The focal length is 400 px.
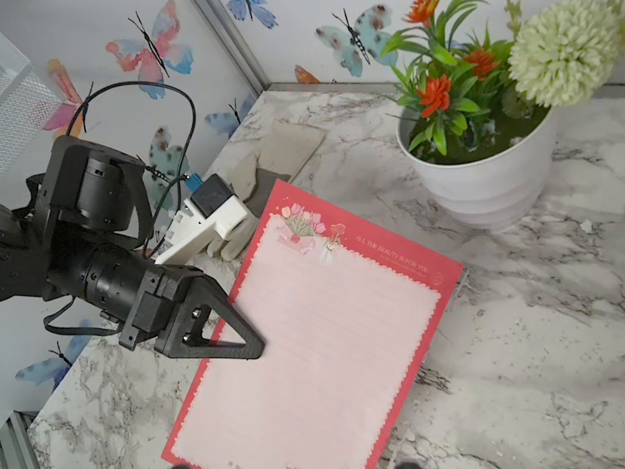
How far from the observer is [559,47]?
28.1 cm

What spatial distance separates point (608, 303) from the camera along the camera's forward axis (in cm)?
33.8

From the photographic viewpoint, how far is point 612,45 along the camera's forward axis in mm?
274

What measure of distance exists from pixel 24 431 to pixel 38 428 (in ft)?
0.134

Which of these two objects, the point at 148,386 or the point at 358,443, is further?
the point at 148,386

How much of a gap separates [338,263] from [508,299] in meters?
0.164

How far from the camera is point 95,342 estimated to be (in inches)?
24.89

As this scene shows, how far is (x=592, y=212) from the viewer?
1.257 ft

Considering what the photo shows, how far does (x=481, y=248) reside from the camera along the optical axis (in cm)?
41.2

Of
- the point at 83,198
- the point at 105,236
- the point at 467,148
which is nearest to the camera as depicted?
the point at 83,198

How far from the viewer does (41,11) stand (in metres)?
0.569

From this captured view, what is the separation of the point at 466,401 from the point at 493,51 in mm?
261

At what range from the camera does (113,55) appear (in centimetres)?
64.9

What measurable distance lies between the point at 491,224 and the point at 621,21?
16.7cm

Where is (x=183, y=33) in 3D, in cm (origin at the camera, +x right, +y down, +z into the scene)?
(-23.2, -33.0, 72.1)

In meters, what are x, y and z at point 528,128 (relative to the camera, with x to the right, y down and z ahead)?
(0.176, -0.080, 0.354)

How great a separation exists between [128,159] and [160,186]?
1.533 feet

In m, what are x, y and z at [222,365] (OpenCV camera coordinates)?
(-0.077, 0.103, 0.328)

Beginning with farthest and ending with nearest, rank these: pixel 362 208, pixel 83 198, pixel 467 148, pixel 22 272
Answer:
pixel 362 208 → pixel 467 148 → pixel 83 198 → pixel 22 272

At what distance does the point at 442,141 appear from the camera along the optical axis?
0.322m

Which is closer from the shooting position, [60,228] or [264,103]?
[60,228]

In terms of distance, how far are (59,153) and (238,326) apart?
0.591ft

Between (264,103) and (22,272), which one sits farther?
(264,103)
